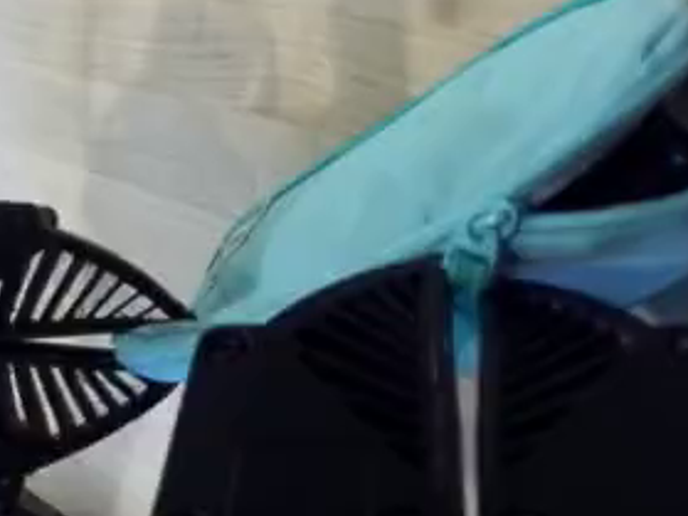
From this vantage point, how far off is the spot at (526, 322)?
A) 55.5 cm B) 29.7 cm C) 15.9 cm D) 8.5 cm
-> C
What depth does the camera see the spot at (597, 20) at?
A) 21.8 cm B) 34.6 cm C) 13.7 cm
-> A
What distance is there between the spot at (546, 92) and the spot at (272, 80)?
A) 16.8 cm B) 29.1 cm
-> A
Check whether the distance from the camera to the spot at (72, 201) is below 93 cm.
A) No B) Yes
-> B
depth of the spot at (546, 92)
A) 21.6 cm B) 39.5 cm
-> A
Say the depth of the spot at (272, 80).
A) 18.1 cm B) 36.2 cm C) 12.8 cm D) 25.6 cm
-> B
